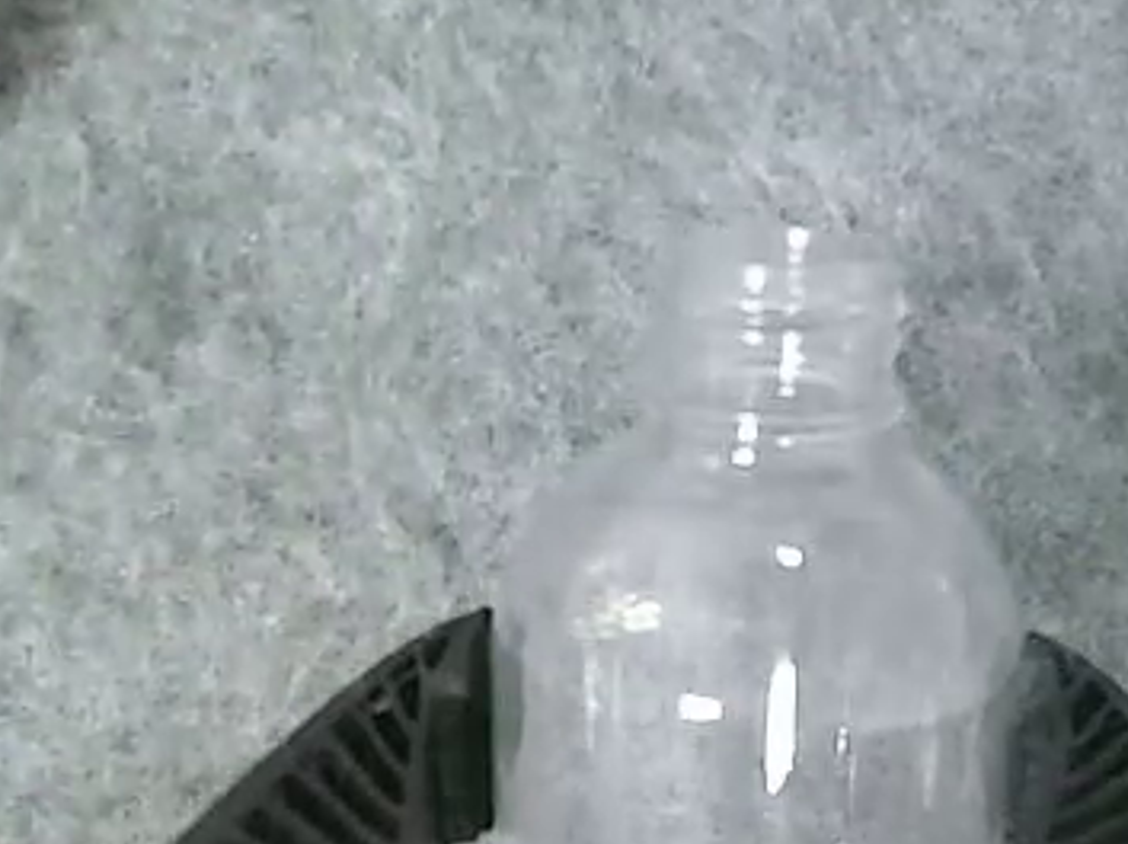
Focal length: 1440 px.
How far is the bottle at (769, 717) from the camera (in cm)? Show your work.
Real size ≈ 4.6 cm
Edges: (499, 713), (994, 722)
Apparent size = √((994 − 499)² + (722 − 713)²) = 495 px
Depth = focal length × real size ÷ apparent size = 1440 × 4.6 ÷ 495 = 13.4 cm
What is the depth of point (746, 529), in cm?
13.3
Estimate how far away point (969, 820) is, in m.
0.133
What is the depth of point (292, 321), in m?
0.181
